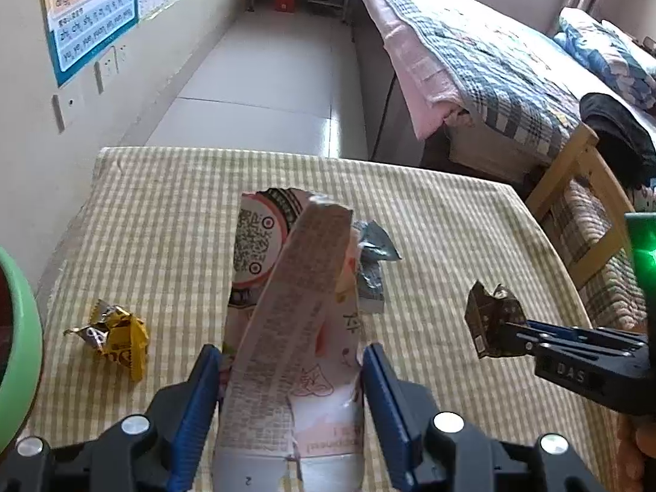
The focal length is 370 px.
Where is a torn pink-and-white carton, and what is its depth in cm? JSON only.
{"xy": [290, 342], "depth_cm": 11.2}
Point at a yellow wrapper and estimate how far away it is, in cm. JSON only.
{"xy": [116, 334], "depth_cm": 23.5}
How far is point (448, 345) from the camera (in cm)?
30.9
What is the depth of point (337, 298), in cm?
11.5
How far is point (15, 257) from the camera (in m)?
0.56
